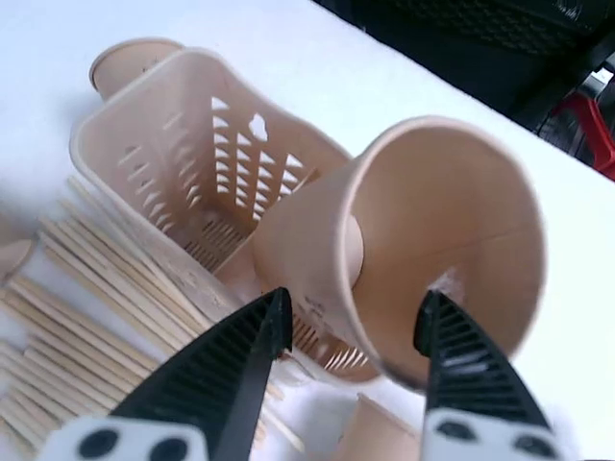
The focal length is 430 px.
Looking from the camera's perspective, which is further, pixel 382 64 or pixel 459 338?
pixel 382 64

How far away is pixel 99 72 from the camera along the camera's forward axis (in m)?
0.292

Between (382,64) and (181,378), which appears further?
(382,64)

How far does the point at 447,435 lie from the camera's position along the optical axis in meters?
0.076

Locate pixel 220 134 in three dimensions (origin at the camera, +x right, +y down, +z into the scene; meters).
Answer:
(-0.052, -0.052, 0.236)

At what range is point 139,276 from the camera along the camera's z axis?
0.986ft

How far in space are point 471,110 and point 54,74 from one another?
1.150 feet

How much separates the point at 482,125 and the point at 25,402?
0.403 m

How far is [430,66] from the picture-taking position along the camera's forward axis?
738 mm

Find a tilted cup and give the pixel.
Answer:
(452, 221)

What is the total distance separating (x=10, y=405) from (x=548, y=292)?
15.09 inches

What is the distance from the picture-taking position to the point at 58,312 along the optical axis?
285mm

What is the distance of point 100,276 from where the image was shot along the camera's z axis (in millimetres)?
299

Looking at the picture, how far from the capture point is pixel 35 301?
28.5 cm

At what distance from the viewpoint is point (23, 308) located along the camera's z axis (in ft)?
0.924

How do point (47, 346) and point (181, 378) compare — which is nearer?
point (181, 378)

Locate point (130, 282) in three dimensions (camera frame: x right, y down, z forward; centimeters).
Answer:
(-12.8, 3.6, 29.8)

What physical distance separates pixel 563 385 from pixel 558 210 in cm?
14.3
